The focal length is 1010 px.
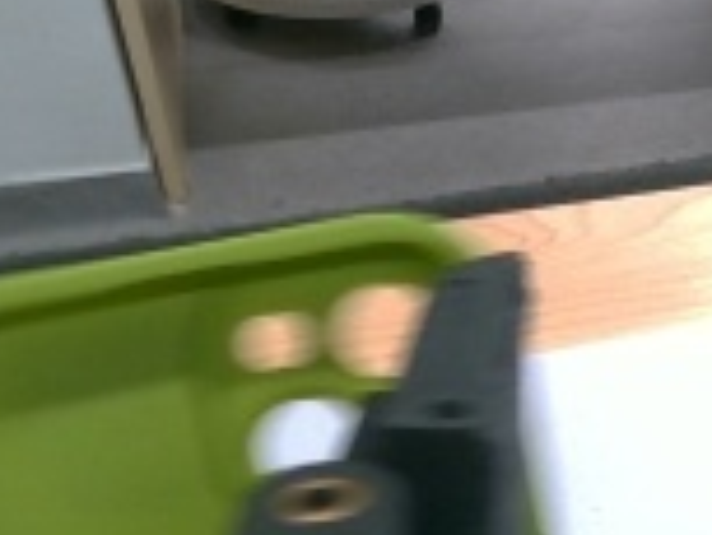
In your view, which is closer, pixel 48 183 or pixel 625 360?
pixel 625 360

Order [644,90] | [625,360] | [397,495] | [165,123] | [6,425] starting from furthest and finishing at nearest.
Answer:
[644,90]
[165,123]
[625,360]
[6,425]
[397,495]

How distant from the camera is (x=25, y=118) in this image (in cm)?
137.1

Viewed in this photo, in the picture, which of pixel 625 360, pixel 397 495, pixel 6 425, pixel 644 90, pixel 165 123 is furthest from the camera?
pixel 644 90

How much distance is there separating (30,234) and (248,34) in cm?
64.4

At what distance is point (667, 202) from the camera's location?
1.217 ft

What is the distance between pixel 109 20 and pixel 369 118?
474mm

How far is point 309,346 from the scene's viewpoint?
0.121 meters

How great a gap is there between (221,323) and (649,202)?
27.1cm

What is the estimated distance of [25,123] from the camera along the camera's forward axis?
1374 mm

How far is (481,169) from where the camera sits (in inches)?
60.18

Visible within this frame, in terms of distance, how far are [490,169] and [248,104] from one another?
1.421 ft

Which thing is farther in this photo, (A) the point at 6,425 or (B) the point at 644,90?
(B) the point at 644,90

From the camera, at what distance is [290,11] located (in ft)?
5.836

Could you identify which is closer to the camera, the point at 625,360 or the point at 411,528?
the point at 411,528

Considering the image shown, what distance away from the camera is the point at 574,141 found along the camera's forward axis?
156.6 centimetres

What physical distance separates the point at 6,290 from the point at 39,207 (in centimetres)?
137.3

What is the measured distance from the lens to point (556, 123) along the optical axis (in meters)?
1.609

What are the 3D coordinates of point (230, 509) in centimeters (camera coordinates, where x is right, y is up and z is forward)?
(-1.5, -3.0, 13.0)

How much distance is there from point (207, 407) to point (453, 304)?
0.165ft

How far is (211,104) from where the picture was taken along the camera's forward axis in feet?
5.654

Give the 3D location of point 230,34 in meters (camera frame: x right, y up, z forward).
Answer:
(-0.215, 0.420, 1.906)

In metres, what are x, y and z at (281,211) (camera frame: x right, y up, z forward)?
(-0.098, 0.080, 1.491)
